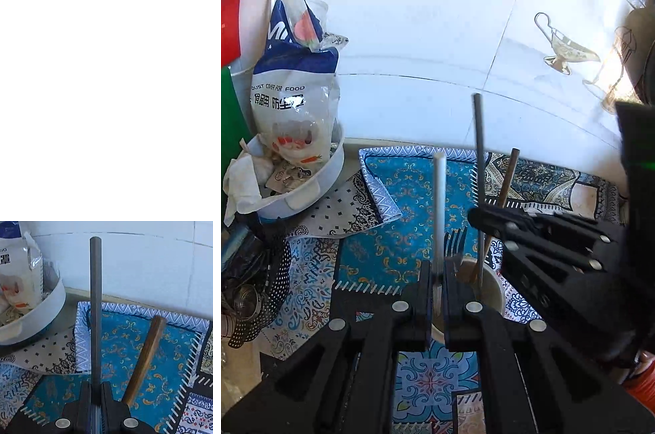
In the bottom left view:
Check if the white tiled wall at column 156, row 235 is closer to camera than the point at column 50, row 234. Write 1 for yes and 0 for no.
1

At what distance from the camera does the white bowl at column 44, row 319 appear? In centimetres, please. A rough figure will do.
That's 28 centimetres.

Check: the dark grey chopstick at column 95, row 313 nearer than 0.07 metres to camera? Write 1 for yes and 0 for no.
0

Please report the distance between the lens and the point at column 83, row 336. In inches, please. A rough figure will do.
Approximately 12 inches.

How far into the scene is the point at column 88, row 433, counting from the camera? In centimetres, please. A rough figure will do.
7 centimetres, roughly.

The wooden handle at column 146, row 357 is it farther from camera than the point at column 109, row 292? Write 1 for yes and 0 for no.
0

